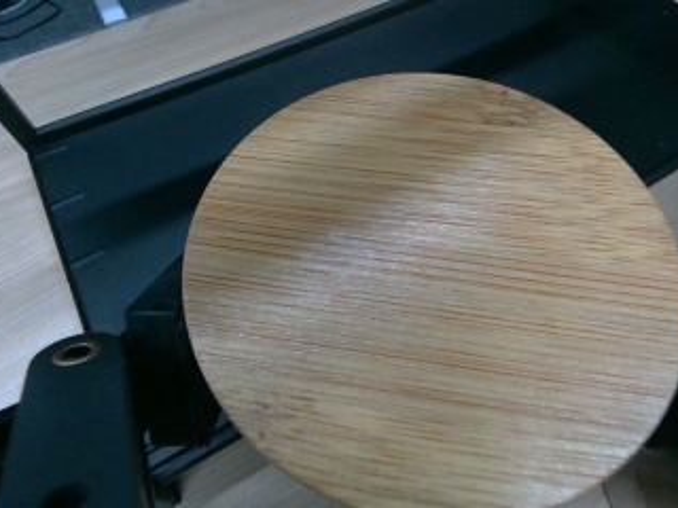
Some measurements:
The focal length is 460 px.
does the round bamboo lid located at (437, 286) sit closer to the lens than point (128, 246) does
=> yes
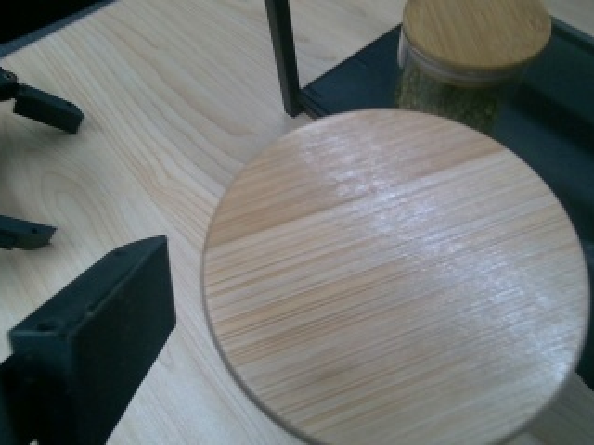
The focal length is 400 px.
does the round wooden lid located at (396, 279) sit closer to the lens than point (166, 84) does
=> yes
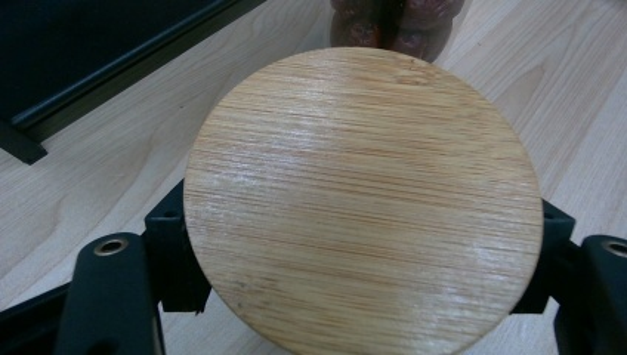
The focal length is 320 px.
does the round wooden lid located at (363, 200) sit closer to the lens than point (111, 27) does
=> yes
